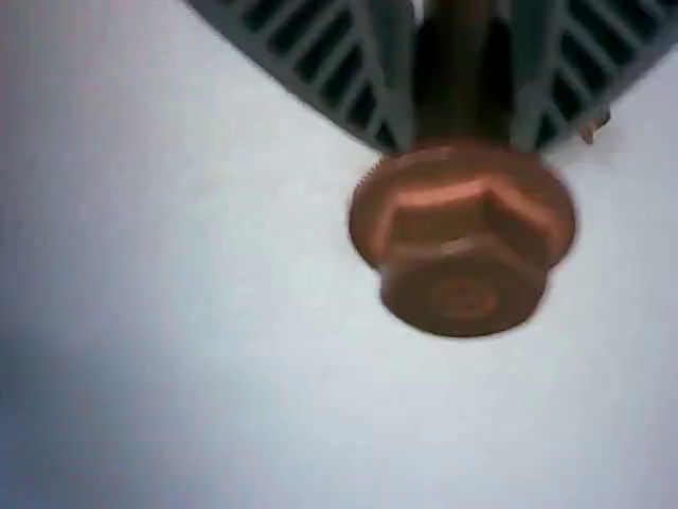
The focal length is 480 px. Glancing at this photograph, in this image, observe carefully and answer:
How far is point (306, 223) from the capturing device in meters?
0.28

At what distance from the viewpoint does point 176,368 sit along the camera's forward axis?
280 millimetres

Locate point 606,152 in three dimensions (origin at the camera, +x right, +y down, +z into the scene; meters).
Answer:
(0.163, -0.056, 0.284)

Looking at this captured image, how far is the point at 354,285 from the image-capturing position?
282mm

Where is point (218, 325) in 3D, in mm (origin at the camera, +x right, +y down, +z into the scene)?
(-63, 44, 280)

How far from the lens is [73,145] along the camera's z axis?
0.27 metres

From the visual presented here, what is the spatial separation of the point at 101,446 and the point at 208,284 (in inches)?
4.47

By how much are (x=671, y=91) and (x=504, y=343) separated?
176 millimetres

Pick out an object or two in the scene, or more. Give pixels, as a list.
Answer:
- bolt (463, 239)

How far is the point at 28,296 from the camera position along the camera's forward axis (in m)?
0.27

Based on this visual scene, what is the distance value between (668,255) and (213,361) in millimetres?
279

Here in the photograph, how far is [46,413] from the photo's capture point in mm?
278

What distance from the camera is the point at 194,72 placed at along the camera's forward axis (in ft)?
0.88

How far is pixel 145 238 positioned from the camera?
0.27 metres

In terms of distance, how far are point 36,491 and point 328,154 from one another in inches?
10.25
